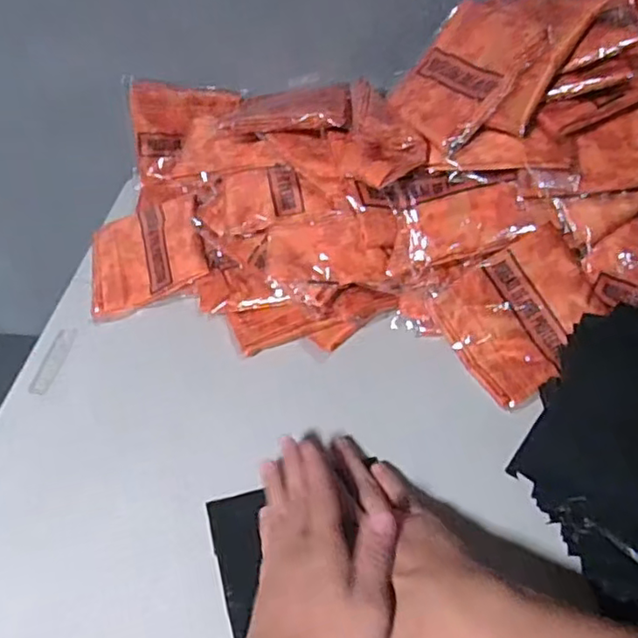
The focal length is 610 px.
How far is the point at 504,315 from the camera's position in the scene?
0.533 metres

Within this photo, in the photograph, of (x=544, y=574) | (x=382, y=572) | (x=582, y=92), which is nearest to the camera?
(x=382, y=572)

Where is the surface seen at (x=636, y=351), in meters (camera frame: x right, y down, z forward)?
(0.250, 0.026, 0.484)

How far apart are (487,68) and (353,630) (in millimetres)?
431

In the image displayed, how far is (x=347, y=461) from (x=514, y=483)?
122 mm

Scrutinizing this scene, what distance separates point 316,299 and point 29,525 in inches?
11.73

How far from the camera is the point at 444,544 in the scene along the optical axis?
38.1 cm

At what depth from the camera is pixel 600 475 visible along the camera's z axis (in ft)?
1.408

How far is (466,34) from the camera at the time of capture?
0.536 metres

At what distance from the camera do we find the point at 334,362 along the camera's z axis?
56.0cm

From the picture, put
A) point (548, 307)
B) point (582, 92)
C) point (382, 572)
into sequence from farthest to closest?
point (548, 307), point (582, 92), point (382, 572)

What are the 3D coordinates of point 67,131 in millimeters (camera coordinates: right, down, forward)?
(-382, -285, 933)

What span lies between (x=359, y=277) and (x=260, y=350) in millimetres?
113

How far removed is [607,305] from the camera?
52.4 centimetres

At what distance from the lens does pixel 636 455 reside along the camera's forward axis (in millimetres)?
436

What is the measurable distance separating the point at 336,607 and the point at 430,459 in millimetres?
173

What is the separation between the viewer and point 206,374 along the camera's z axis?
556mm

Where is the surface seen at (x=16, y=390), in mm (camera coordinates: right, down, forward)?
(-272, 64, 552)

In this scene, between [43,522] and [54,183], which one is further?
[54,183]

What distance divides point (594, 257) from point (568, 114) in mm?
131

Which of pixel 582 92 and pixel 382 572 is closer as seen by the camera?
pixel 382 572

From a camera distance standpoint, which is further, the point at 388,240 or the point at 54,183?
the point at 54,183

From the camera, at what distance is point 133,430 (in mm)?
533
